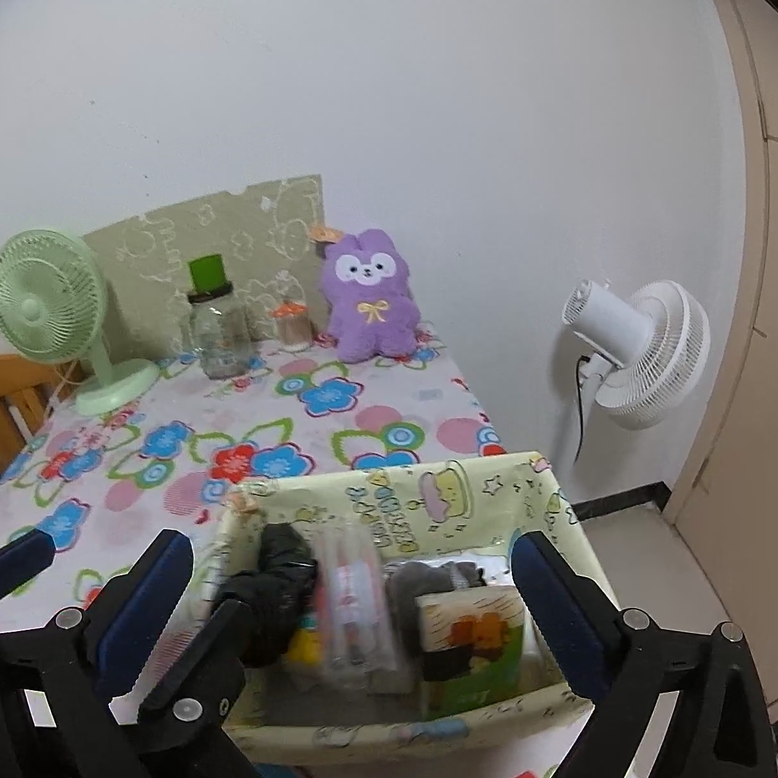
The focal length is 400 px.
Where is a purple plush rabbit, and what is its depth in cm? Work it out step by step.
Location: (362, 283)
Edges: (330, 303), (408, 289)
Apparent span = √((408 − 330)² + (303 − 289)²) = 79 px
True span ≈ 12.0 cm
Depth = focal length × true span ÷ apparent span = 400 × 12.0 ÷ 79 = 60.8 cm
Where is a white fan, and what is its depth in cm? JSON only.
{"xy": [651, 340], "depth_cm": 51.4}
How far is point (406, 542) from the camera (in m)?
0.256
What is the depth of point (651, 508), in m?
1.090
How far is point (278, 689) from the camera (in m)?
0.203
